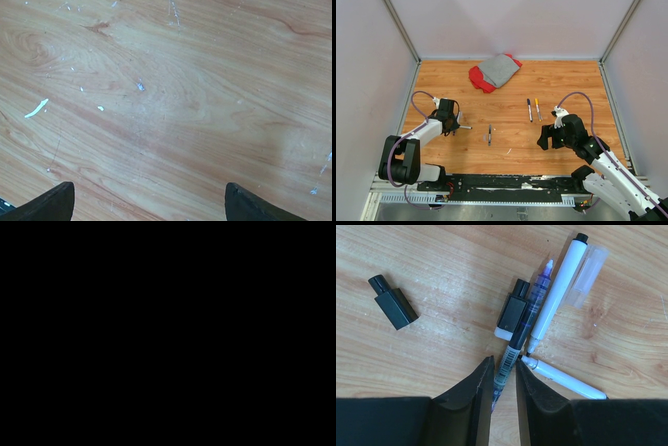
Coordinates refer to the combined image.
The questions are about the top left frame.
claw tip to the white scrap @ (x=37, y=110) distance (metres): 0.18
